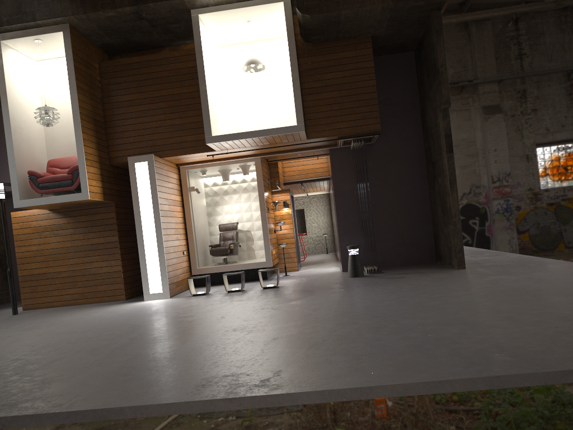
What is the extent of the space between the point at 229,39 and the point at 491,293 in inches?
319

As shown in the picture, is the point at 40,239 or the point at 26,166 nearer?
the point at 26,166

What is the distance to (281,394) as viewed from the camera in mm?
3563

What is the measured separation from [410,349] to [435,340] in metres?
0.36

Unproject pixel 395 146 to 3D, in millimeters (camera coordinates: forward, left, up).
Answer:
(11927, -2619, 2233)

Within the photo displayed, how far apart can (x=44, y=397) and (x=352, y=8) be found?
818cm

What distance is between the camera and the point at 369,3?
29.9 feet

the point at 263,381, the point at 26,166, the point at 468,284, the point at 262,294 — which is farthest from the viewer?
the point at 26,166

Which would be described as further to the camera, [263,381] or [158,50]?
[158,50]

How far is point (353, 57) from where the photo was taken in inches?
416

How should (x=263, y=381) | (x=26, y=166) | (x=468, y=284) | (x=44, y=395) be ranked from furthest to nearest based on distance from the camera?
(x=26, y=166) → (x=468, y=284) → (x=44, y=395) → (x=263, y=381)

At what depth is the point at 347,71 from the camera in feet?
34.7

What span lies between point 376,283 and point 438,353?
5070mm

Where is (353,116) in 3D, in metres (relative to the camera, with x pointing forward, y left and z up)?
(10.61, -1.44, 2.63)

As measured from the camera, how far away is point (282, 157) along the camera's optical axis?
1283 cm

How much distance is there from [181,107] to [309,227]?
1140 cm

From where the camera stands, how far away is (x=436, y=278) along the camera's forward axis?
8.95 meters

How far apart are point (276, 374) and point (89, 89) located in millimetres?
8737

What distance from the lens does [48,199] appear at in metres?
10.0

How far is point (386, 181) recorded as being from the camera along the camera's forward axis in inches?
471

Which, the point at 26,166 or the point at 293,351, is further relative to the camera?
the point at 26,166

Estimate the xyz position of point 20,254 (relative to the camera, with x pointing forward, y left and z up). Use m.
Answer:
(11.32, 6.08, -0.34)

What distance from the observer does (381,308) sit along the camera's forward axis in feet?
21.5
